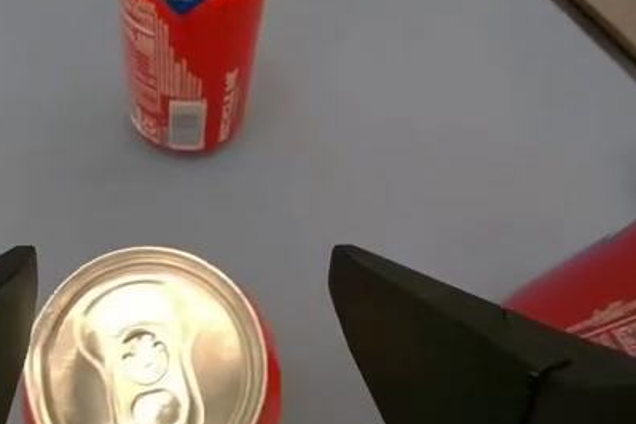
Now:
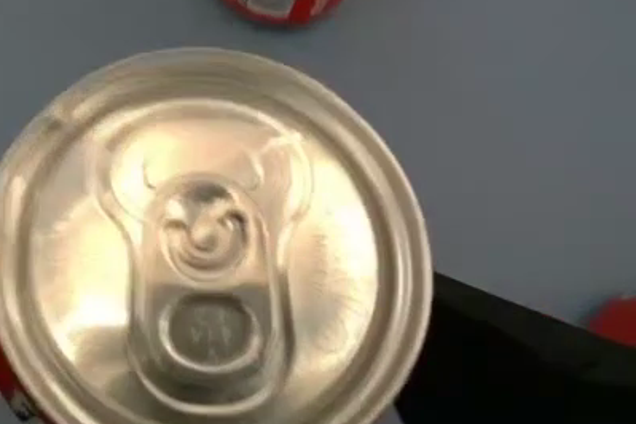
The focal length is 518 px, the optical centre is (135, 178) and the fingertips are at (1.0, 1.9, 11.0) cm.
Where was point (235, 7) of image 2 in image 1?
[161, 147]
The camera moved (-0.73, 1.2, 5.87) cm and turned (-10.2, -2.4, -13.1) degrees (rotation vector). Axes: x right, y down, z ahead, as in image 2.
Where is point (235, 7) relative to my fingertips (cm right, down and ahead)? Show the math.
Match in image 1: (161, 147)
Lens distortion: small
Without the rotation = (161, 147) rotated by (10.2, 2.4, 13.1) degrees = (201, 63)
Disparity in y = 63 − 7 = 56 px
Pixels from centre = 63 − 178 = -115 px
Depth = (focal length × move down − pixels from centre × move ahead) / disparity = (518 × 1.2 − (-115) × 5.87) / 56 = (621.6 − (-675.05)) / 56 = 1296.65 / 56 = 23.2 cm
Right of the camera = (x − centre x) × depth / focal length = (235 − 135) × 23.2 / 518 = 4.5 cm
Down from the camera = (y − centre y) × depth / focal length = (7 − 178) × 23.2 / 518 = -7.7 cm
From the fingertips = (right, down, depth) − fingertips = (4.5, -7.7, 23.2) − (1.0, 1.9, 11.0) = (3.5, -9.6, 12.2) cm
Between the fingers? no
